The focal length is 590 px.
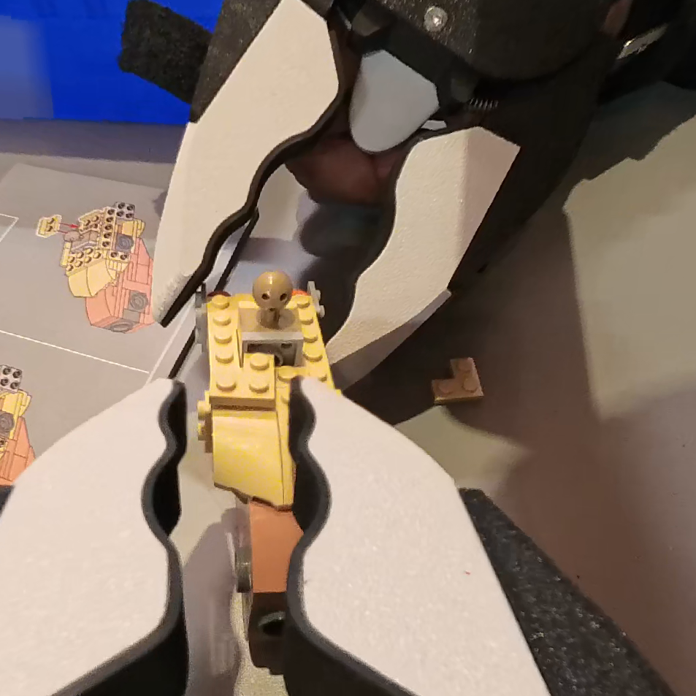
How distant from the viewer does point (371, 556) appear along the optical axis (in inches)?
3.13

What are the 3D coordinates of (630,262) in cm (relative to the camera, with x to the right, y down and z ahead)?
(10.2, -2.8, 25.3)

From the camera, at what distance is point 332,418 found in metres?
0.11

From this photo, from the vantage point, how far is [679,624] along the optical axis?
0.17 meters

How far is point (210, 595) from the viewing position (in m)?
0.16

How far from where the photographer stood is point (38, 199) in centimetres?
26.4

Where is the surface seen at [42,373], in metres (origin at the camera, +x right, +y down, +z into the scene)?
(-0.115, 0.010, 0.204)

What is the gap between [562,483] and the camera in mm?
194

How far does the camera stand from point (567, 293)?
9.56 inches

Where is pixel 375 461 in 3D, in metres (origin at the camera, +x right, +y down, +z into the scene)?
(0.004, 0.020, 0.100)

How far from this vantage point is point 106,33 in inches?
10.37

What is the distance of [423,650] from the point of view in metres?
0.07
